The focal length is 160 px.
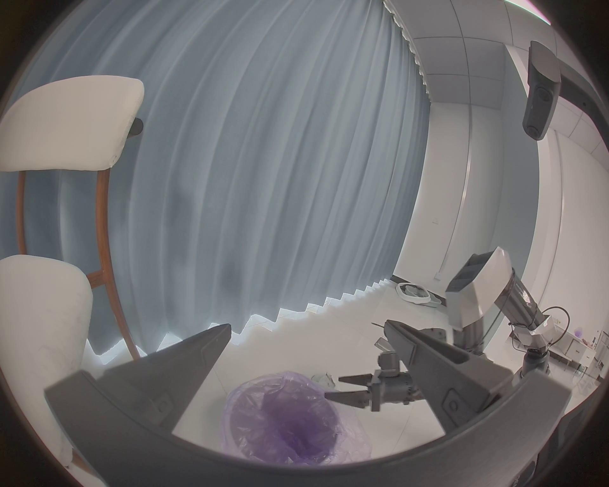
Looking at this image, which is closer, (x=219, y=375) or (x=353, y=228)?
(x=219, y=375)

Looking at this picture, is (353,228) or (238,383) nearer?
(238,383)

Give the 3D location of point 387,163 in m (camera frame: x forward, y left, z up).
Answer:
(1.009, -0.579, 0.562)

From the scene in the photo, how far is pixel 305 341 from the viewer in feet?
2.400

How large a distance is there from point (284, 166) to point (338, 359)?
876mm

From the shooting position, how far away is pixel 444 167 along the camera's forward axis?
1507 millimetres

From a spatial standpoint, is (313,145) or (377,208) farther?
(377,208)

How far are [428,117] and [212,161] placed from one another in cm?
256.3

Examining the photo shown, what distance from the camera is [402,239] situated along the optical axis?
1.806m

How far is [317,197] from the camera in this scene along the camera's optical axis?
715 millimetres

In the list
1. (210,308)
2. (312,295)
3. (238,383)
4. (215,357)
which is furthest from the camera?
(312,295)

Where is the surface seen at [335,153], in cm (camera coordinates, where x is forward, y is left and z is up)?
(68.2, -13.8, 40.9)

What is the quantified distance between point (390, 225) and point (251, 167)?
4.296 feet

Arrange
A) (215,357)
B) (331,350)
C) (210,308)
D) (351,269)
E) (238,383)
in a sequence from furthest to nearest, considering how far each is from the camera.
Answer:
(351,269), (331,350), (210,308), (238,383), (215,357)

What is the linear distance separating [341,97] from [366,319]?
129.9 cm

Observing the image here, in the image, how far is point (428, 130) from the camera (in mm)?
1527

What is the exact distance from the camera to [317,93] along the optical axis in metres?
0.550

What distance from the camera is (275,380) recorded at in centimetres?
29.8

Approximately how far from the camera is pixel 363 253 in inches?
47.32

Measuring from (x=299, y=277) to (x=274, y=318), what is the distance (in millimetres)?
247

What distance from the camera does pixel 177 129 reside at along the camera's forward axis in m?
0.313

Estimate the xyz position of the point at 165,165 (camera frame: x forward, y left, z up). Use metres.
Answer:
(0.328, 0.370, 0.208)

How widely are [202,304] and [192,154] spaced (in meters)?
0.486
